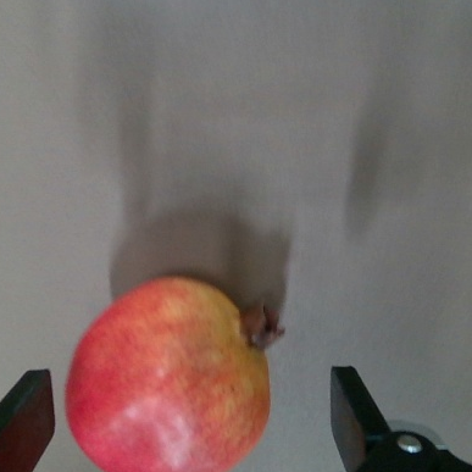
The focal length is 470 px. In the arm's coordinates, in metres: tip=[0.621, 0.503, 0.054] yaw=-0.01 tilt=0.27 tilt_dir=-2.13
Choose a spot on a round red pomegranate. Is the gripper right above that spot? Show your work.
Round red pomegranate: at (168, 383)
Going straight down, the gripper lands at: (192, 376)
Offset right in the image ≈ -0.005 m
Offset up in the image ≈ 0.007 m
Image right, in the arm's axes = (cos(yaw), sin(yaw)) = (cos(-0.01), sin(-0.01)) = (1.000, -0.010)
Image up, in the arm's axes = (-sin(yaw), cos(yaw)) = (0.010, 1.000)
Move = offset right · image right + offset up · image up = -0.005 · (1.000, -0.010) + 0.007 · (0.010, 1.000) = (-0.005, 0.007) m
New position = tip + move = (0.621, 0.503) + (-0.005, 0.007) = (0.616, 0.510) m
Length of the move = √((-0.005)² + 0.007²) = 0.009 m
Lined up (within 0.02 m)? 0.009 < 0.02, so yes
